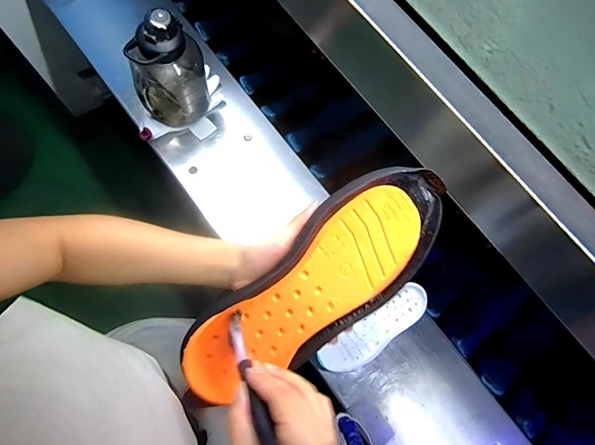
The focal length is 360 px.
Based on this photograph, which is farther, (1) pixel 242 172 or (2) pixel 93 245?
(1) pixel 242 172

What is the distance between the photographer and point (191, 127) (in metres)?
0.769

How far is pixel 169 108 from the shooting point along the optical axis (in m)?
0.766

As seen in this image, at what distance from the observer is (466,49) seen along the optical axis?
383 mm

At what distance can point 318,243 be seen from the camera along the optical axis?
1.194 feet

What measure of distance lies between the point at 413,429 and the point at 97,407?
1.967 feet

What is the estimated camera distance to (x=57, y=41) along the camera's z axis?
1083mm

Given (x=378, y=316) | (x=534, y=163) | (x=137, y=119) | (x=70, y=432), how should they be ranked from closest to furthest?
1. (x=70, y=432)
2. (x=534, y=163)
3. (x=378, y=316)
4. (x=137, y=119)

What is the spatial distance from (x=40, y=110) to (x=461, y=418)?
163.6cm

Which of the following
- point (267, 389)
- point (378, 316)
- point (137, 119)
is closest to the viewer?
point (267, 389)

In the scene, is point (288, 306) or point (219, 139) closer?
point (288, 306)

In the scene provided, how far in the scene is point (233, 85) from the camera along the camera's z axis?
2.653 feet

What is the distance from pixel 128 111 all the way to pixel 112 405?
2.221 feet

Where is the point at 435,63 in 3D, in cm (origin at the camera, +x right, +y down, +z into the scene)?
(14.0, -16.1, 36.6)

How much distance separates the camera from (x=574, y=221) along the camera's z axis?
0.330 m

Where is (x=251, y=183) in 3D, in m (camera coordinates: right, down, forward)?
(-0.102, -0.087, 0.804)

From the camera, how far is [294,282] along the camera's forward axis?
0.365 meters

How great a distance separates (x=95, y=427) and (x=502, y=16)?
531 millimetres

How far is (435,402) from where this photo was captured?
26.02 inches

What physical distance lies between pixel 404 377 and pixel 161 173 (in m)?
1.241

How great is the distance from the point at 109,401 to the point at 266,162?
611 millimetres

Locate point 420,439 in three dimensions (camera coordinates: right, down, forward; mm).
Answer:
(221, 390, 646)
